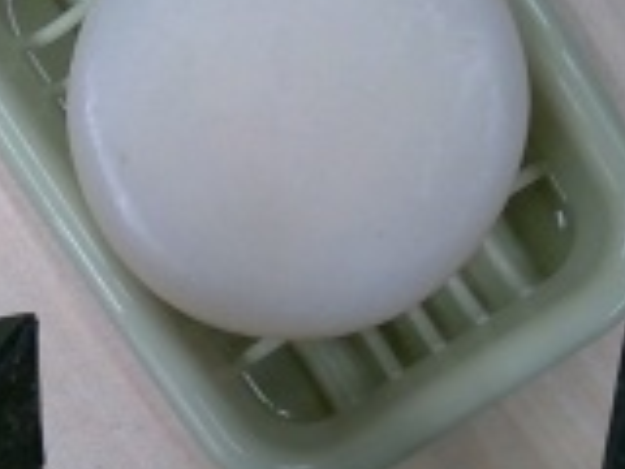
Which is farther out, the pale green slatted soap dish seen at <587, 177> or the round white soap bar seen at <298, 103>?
the pale green slatted soap dish
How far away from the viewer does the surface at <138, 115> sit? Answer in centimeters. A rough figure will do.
12 centimeters
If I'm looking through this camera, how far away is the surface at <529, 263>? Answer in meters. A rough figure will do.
0.17 meters
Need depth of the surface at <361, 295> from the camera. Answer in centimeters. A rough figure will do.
12 centimeters
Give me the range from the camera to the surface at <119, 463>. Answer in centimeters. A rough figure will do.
17 centimeters
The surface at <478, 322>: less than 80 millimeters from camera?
nope
